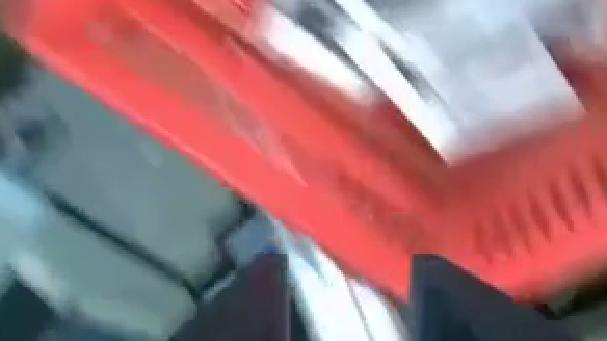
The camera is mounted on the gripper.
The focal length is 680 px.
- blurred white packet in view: yes
